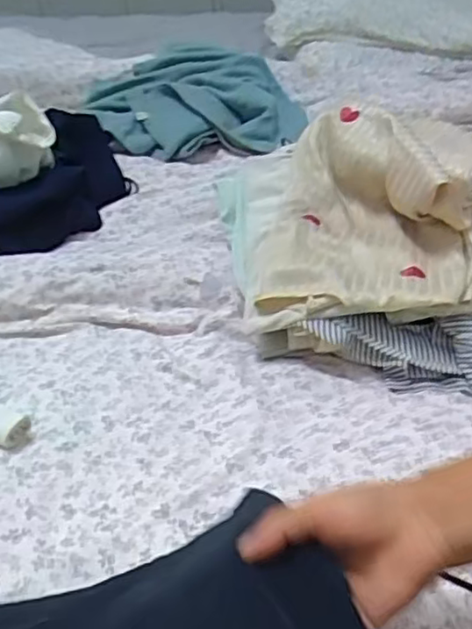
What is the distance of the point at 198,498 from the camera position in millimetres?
555

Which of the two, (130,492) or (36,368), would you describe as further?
(36,368)

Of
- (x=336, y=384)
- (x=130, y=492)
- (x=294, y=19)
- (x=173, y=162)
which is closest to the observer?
(x=130, y=492)

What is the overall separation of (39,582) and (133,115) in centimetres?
74.4

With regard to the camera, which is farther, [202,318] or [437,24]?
[437,24]

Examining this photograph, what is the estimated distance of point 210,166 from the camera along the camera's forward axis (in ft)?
3.224

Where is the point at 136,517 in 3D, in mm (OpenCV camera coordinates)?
(-82, 166, 536)

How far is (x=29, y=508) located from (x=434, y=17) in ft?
4.301

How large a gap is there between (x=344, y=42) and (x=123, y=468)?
3.540 feet

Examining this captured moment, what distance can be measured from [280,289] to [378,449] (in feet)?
0.585

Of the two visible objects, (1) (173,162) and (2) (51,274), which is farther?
(1) (173,162)

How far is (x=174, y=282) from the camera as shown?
735mm

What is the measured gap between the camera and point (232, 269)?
0.743 meters

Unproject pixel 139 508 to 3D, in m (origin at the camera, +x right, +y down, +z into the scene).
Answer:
(-0.081, 0.161, 0.543)

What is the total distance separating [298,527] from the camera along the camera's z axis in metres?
0.380

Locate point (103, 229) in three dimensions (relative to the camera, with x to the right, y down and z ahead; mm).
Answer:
(-175, -112, 850)

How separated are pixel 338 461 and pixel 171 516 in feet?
0.501

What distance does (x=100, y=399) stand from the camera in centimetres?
63.5

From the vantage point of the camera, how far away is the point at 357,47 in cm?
131.6

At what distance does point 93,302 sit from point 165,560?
32.5 centimetres

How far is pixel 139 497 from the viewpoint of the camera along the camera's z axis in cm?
55.1

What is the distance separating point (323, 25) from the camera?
134.1 cm

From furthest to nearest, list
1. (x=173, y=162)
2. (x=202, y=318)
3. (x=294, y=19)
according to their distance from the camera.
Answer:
1. (x=294, y=19)
2. (x=173, y=162)
3. (x=202, y=318)
